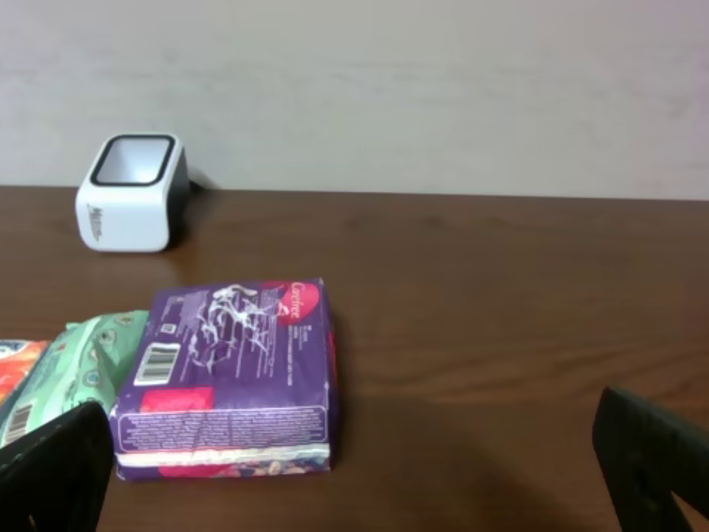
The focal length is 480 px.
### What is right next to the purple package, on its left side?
A light green packet is right next to it on the left.

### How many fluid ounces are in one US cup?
8 fluid ounces

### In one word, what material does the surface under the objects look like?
Wood

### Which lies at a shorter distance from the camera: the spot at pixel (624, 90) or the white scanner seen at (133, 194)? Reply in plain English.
The closer one is the white scanner seen at (133, 194).

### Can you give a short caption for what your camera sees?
A purple package, colorful packets and a white device sit on a brown surface against a pale wall.

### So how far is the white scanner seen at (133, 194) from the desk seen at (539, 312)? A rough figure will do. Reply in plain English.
It comes to 38 centimetres.

